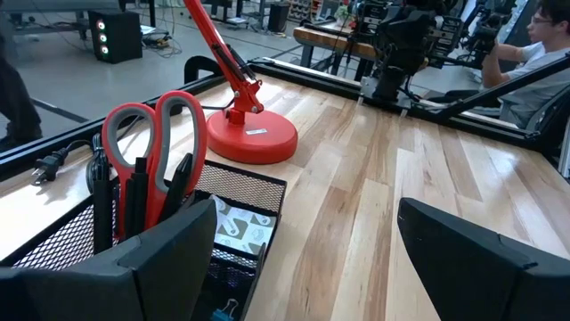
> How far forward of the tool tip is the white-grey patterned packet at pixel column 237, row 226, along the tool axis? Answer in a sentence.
In the pointing direction, the distance still to close between the jaws and the white-grey patterned packet at pixel column 237, row 226 is 15.7 cm.
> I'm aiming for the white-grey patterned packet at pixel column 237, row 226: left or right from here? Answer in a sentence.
The side of the gripper that the white-grey patterned packet at pixel column 237, row 226 is on is the left.
